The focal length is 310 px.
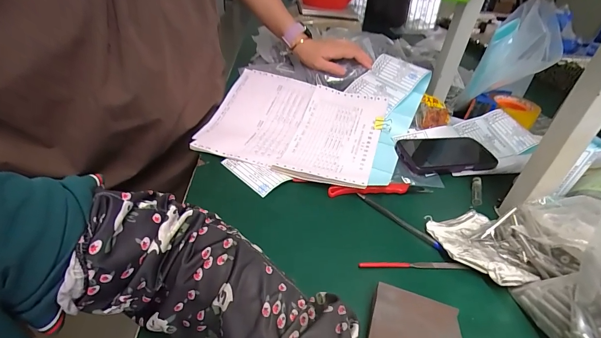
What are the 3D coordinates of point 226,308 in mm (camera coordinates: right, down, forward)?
(-52, 98, 220)

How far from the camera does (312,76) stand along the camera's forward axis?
0.67 metres

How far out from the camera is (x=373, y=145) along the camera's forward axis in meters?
0.56

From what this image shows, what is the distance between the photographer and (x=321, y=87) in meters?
0.64

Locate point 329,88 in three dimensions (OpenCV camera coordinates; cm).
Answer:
(6.0, -16.5, 64.1)

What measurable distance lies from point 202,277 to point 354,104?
472 millimetres

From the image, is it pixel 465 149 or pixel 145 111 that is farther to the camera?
pixel 465 149

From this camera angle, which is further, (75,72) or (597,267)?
(75,72)

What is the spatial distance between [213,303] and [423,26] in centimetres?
206.5

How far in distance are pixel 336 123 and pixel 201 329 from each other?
430 mm

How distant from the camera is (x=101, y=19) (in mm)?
367

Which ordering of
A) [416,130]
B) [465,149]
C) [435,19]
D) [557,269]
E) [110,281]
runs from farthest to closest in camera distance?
[435,19] → [465,149] → [416,130] → [557,269] → [110,281]

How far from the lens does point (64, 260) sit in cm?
19.7

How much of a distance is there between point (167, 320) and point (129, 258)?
0.06 meters

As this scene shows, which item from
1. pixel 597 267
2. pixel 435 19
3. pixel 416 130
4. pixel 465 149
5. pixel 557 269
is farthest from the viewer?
pixel 435 19

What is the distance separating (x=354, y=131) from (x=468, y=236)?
0.851 feet

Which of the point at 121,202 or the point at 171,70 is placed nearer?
the point at 121,202

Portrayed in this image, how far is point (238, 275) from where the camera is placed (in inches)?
9.07

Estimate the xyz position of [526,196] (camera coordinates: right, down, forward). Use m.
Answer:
(0.290, 0.036, 0.403)

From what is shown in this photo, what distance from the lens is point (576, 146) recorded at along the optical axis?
0.36 m

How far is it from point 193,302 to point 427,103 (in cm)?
59.2

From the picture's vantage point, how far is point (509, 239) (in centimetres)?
37.2

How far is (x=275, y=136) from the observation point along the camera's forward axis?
21.92 inches
